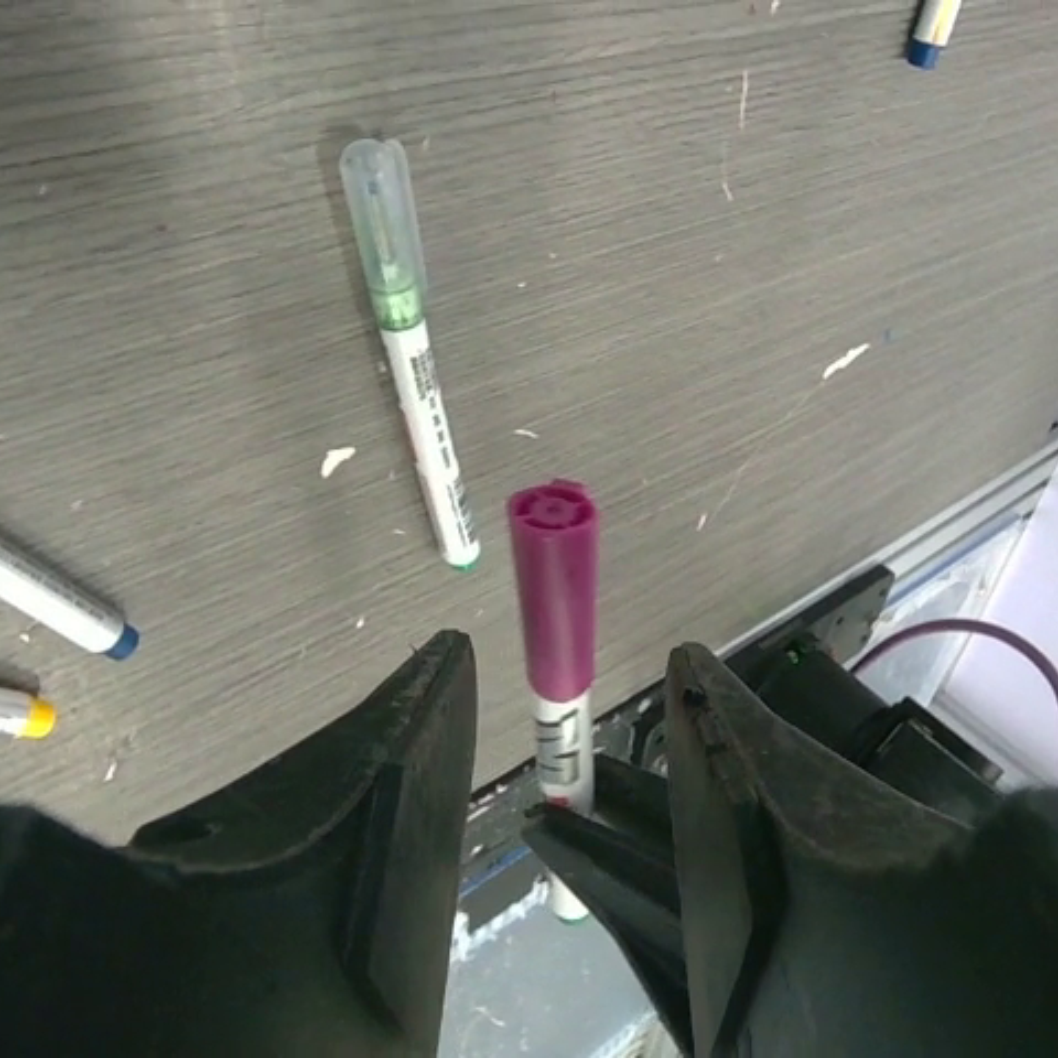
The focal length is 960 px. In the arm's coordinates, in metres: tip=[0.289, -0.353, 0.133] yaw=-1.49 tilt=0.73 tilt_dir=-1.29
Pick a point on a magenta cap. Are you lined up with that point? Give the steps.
Magenta cap: at (552, 508)
Going straight down, the gripper lands at: (565, 649)
Gap right in the image ≈ -0.003 m
Gap up in the image ≈ 0.032 m
Image right, in the arm's axes = (cos(yaw), sin(yaw)) = (cos(-1.49), sin(-1.49)) = (0.081, -0.997)
Image up, in the arm's axes = (-sin(yaw), cos(yaw)) = (0.997, 0.081)
Move = gap right × image right + gap up × image up = -0.003 × (0.081, -0.997) + 0.032 × (0.997, 0.081) = (0.032, 0.006) m
New position = tip + move = (0.289, -0.353) + (0.032, 0.006) = (0.321, -0.347) m
Length of the move = √(0.032² + 0.006²) = 0.033 m
Lined up (within 0.02 m)? 0.033 ≥ 0.02, so no
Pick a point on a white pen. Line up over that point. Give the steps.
White pen: at (378, 188)
Going straight down, the gripper lands at: (565, 649)
Gap right in the image ≈ 0.036 m (as if seen from straight overhead; perspective puts the point's pixel left of the landing spot)
Gap up in the image ≈ 0.032 m
Image right, in the arm's axes = (cos(yaw), sin(yaw)) = (cos(-1.49), sin(-1.49)) = (0.081, -0.997)
Image up, in the arm's axes = (-sin(yaw), cos(yaw)) = (0.997, 0.081)
Move = gap right × image right + gap up × image up = 0.036 × (0.081, -0.997) + 0.032 × (0.997, 0.081) = (0.035, -0.033) m
New position = tip + move = (0.289, -0.353) + (0.035, -0.033) = (0.324, -0.386) m
Length of the move = √(0.035² + (-0.033)²) = 0.048 m
Lined up before moving (within 0.02 m)? 0.048 ≥ 0.02, so no
